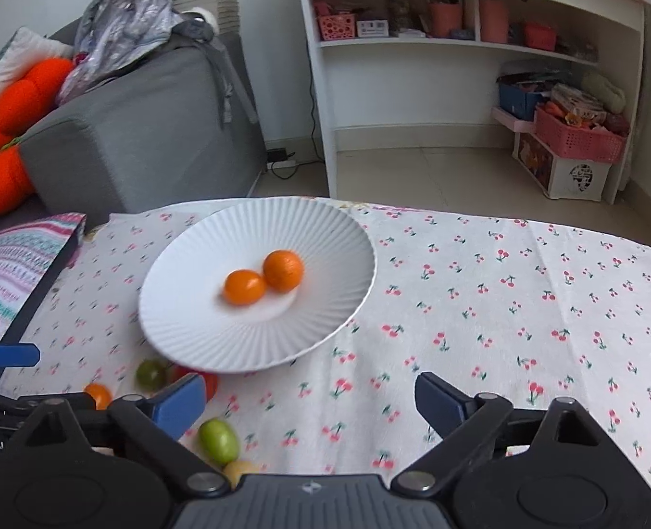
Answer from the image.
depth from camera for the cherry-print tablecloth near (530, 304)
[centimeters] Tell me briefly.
The distance from the camera to the cherry-print tablecloth near (530, 304) is 28.5 cm.
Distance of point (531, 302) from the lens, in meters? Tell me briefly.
The range from the camera to point (531, 302) is 0.286 m.
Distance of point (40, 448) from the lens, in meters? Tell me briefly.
The distance between the lens and point (40, 448) is 0.046 m.
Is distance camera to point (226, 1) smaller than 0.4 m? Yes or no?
No.
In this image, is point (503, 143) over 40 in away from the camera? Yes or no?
Yes.
